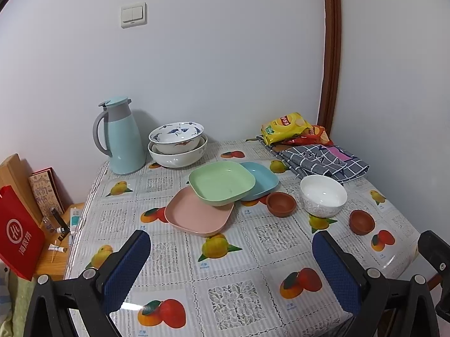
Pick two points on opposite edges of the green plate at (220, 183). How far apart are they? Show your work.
Real size ≈ 13.9 cm
Opposite edges: (194, 191), (250, 173)
Size in the image = √((250 − 194)² + (191 − 173)²) = 59 px
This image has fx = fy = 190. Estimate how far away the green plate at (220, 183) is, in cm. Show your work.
Depth = focal length × real size ÷ size in the image = 190 × 13.9 ÷ 59 = 44.8 cm
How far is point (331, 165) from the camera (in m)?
0.567
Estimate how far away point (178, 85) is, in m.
0.605
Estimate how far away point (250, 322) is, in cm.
23.7
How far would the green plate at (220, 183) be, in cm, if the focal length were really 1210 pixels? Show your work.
Depth = focal length × real size ÷ size in the image = 1210 × 13.9 ÷ 59 = 285.1 cm
